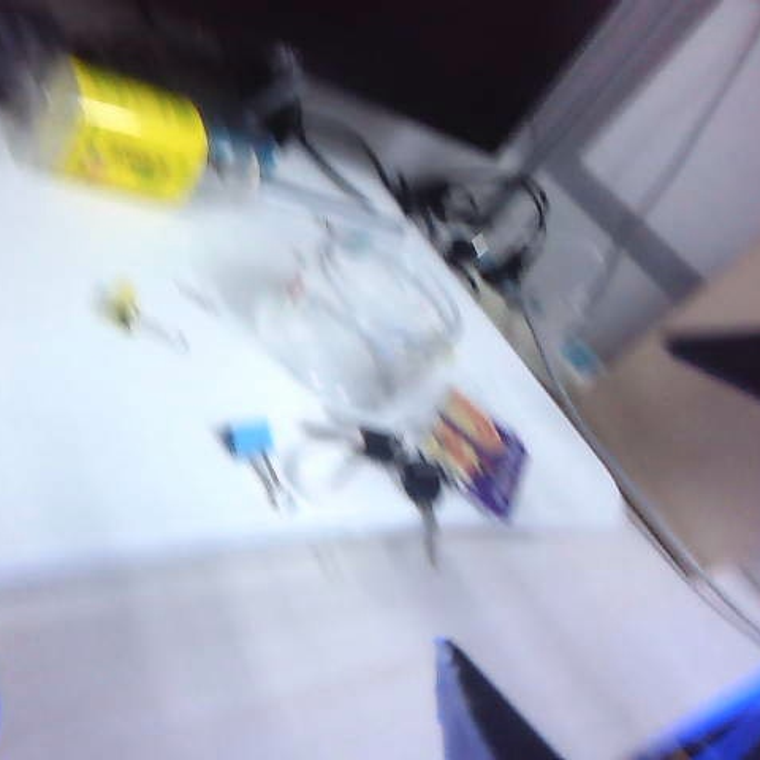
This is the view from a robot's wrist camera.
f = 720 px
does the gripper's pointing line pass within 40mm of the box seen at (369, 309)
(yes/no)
no
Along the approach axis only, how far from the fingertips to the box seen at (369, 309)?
about 30.8cm
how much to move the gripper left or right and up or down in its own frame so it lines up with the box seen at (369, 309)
5.6cm right, then 8.0cm down
